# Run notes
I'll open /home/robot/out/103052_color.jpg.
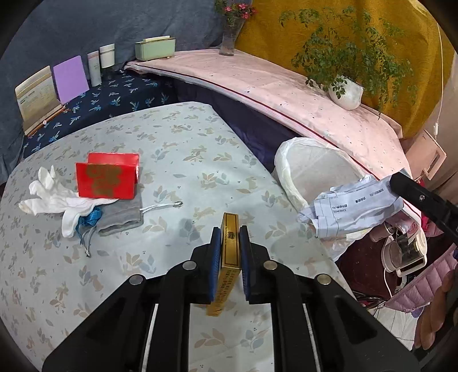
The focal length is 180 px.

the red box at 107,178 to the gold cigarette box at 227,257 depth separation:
4 in.
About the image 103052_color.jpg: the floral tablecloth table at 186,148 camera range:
12 in.
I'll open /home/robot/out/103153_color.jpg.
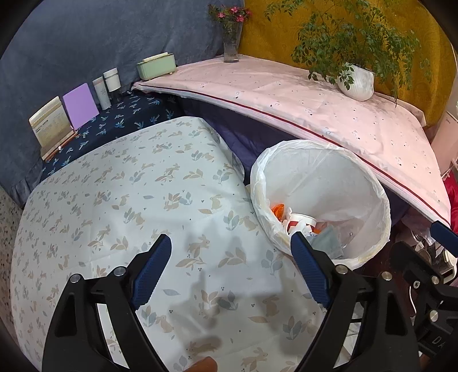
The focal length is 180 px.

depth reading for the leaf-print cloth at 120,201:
10 in.
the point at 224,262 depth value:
8 in.
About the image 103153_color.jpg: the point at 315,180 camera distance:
15 in.
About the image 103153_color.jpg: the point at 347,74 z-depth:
17 in.
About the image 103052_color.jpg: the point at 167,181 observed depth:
10 in.
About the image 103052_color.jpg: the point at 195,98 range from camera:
28 in.
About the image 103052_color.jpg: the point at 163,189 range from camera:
10 in.
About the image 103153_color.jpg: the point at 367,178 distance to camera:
10 in.
